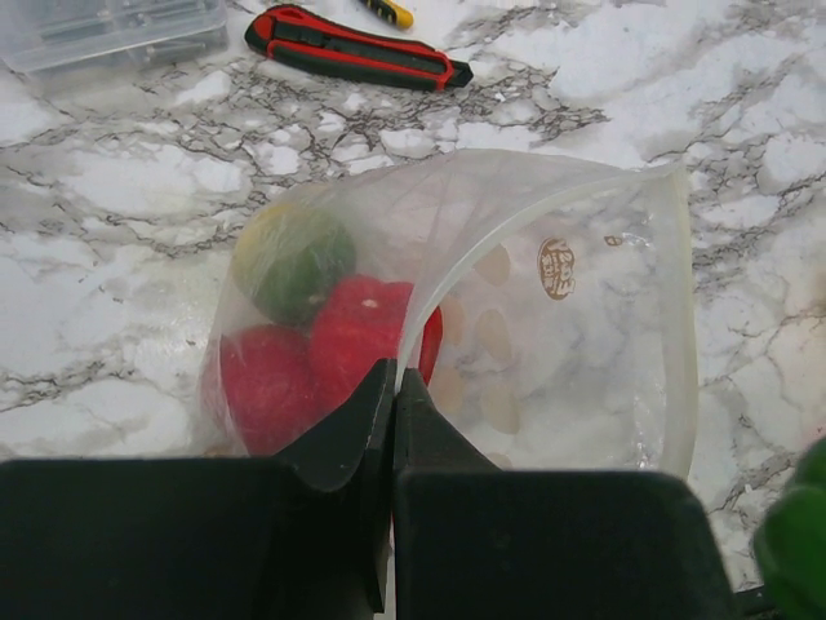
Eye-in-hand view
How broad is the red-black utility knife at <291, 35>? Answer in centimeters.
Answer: 3 centimeters.
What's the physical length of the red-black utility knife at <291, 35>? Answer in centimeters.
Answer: 15 centimeters.
